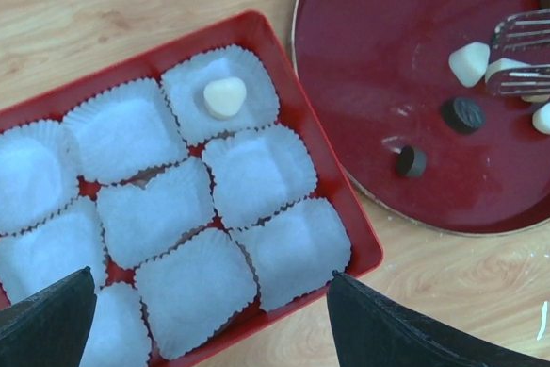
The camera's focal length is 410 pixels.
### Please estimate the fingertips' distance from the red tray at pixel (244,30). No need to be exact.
227 mm

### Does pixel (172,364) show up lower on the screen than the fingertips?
yes

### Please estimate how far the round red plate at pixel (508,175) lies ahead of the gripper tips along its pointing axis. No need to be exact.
179 mm

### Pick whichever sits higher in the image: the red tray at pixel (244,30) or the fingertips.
the red tray at pixel (244,30)

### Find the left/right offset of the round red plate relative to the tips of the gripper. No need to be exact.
257 mm to the right

